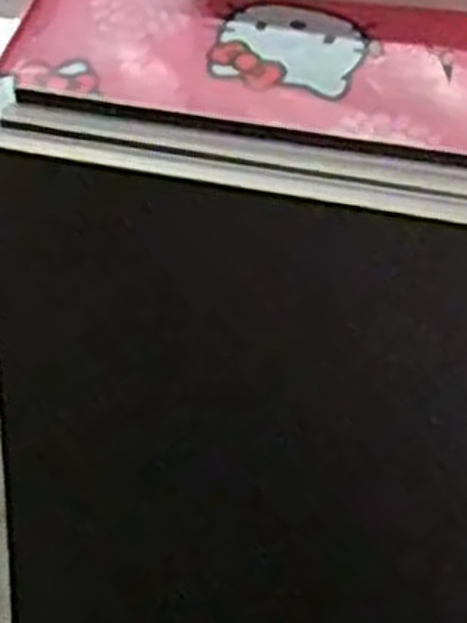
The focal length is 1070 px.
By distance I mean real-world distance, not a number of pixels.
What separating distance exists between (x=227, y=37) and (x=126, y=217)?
159 millimetres

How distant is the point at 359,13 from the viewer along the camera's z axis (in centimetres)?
57.4

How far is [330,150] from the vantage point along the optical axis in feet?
1.340

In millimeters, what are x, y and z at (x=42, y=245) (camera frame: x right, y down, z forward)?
(-80, -28, 453)

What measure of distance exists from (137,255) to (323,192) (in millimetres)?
112

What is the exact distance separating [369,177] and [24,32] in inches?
10.35

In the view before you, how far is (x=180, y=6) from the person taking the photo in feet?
1.954

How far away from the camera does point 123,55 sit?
56.9 centimetres

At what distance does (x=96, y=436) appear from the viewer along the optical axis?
51.1 centimetres

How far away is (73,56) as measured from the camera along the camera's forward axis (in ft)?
1.876

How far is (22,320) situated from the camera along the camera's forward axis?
470 millimetres

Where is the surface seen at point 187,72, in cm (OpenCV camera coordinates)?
(-2.4, -12.5, 55.8)

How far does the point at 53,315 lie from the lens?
18.66 inches

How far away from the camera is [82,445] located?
0.511m

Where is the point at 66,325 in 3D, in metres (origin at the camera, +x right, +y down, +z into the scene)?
(-0.074, 0.006, 0.479)
